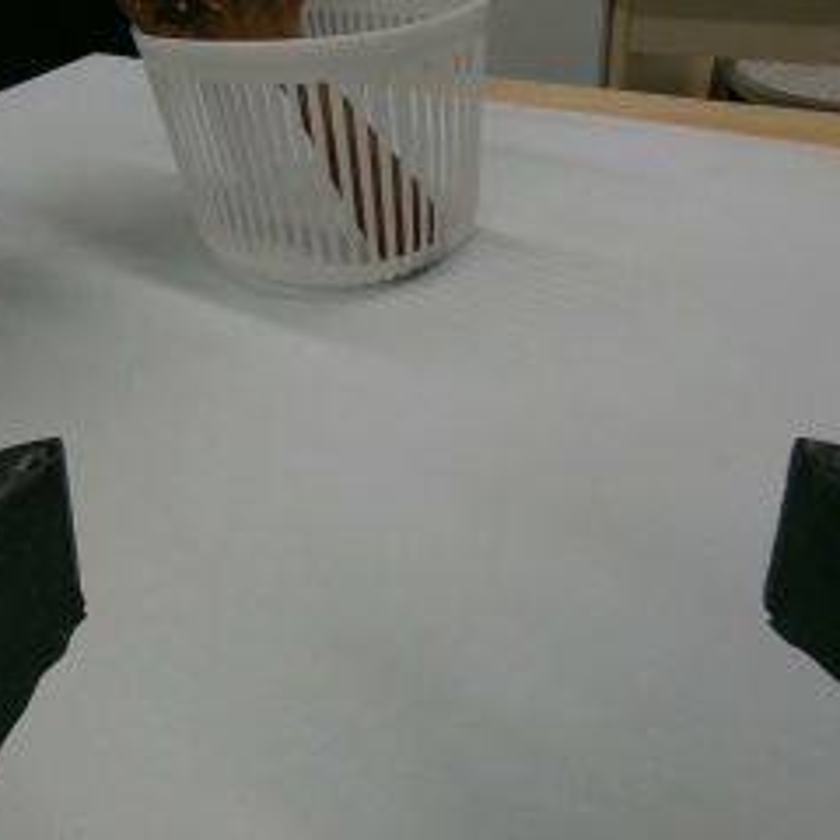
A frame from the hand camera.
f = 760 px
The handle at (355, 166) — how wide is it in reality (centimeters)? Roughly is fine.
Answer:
It measures about 2 centimeters.
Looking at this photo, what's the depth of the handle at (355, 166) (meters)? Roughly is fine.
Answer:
0.27 meters or so.
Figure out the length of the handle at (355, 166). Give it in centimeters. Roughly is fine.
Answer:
Around 7 centimeters, longest side.
